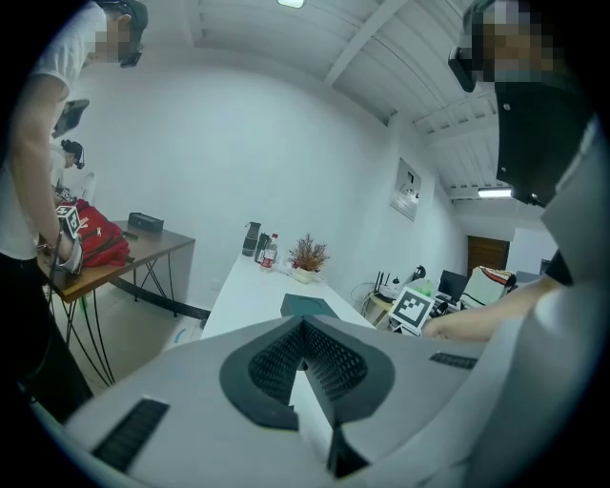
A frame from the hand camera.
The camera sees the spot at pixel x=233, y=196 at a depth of 1.2 meters.
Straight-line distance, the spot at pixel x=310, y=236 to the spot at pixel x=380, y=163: 1.4 meters.
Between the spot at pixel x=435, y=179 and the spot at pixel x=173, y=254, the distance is 3.5 meters.
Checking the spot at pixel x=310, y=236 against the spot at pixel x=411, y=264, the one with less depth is the spot at pixel x=310, y=236.
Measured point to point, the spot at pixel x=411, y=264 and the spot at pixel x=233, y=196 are 2.3 meters apart.
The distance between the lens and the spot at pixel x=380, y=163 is 1.6 meters.
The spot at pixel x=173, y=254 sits 1.0 meters from the camera.
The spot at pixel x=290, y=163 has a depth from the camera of 1.3 meters.
